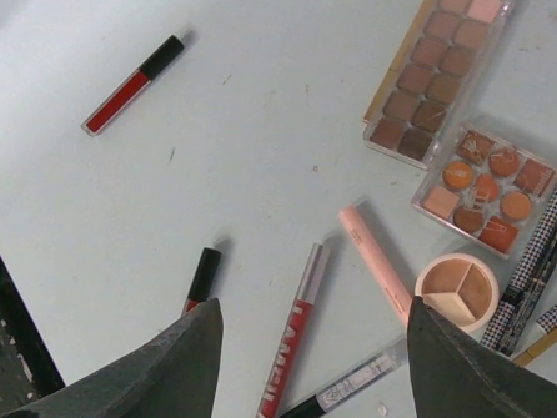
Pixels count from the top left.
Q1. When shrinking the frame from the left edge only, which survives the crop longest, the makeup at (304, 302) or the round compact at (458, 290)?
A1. the round compact

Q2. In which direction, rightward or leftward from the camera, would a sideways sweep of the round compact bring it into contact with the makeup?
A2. leftward

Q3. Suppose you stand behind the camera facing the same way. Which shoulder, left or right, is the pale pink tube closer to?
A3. right

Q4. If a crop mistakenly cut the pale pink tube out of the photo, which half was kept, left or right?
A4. left

